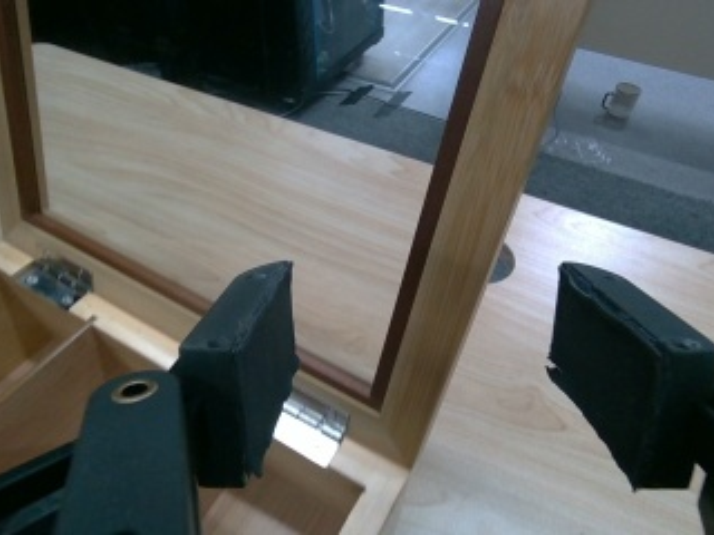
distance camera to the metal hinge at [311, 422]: 7.3 inches
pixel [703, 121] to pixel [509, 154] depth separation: 62.7 inches
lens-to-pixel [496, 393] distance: 10.7 inches
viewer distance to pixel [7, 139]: 8.6 inches
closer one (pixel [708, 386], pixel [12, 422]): pixel [708, 386]
